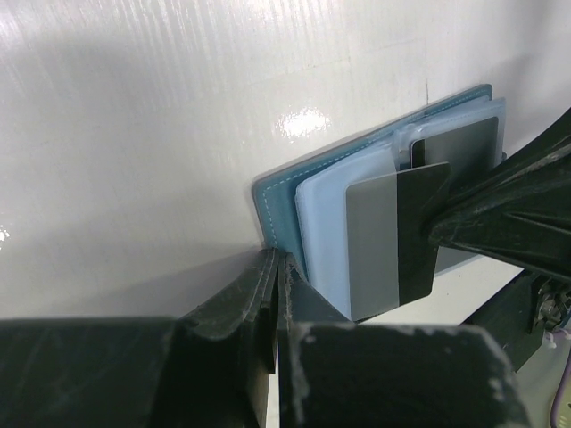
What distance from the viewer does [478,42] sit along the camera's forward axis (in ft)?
0.60

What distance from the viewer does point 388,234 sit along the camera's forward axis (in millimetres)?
174

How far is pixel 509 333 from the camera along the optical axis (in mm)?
350

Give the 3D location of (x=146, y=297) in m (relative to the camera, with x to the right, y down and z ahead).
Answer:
(-0.052, 0.030, 0.132)

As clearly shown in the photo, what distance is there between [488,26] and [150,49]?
176mm

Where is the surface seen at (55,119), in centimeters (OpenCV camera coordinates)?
(-6.6, -2.8, 10.0)

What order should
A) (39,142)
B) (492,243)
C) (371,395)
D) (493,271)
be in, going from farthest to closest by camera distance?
(493,271)
(492,243)
(39,142)
(371,395)

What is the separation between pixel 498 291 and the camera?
1.020 feet

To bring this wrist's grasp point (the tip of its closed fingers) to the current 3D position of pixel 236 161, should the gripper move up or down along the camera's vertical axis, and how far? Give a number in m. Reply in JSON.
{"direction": "up", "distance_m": 0.037}

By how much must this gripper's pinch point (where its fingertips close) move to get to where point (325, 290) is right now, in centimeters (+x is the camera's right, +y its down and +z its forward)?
(2.4, 1.9, 2.1)

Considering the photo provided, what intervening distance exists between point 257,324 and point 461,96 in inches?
6.85

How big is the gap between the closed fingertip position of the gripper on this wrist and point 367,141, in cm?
6.7

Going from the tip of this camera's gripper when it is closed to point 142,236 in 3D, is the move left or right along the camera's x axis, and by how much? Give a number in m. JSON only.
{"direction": "left", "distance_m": 0.046}

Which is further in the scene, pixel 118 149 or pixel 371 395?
pixel 118 149

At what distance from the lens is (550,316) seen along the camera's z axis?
37.8 centimetres

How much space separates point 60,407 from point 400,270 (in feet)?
0.59

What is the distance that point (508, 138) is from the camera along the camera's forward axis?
22.9cm

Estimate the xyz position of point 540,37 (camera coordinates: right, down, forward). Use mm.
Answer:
(158, -112, 212)

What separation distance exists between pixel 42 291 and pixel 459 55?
21.1cm

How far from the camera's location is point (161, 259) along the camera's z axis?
0.425 feet

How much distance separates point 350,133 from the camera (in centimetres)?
15.6

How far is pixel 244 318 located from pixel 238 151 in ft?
0.24

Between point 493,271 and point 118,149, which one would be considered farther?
point 493,271

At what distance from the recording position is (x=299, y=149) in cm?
14.5

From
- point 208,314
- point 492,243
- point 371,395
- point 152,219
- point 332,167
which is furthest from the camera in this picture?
point 492,243

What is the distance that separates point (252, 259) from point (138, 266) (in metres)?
0.05
